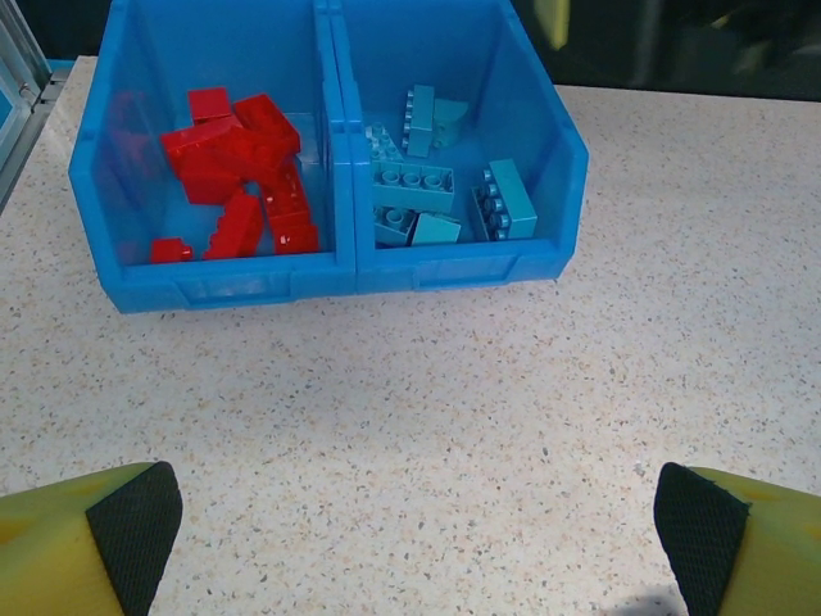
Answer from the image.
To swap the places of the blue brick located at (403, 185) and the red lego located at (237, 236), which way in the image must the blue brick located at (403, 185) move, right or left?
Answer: left
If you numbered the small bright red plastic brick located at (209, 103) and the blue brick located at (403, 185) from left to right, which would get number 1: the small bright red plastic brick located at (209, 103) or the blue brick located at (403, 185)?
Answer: the small bright red plastic brick
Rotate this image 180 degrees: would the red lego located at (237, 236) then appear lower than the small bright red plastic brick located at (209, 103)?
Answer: no
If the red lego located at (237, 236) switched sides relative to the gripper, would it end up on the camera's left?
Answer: no
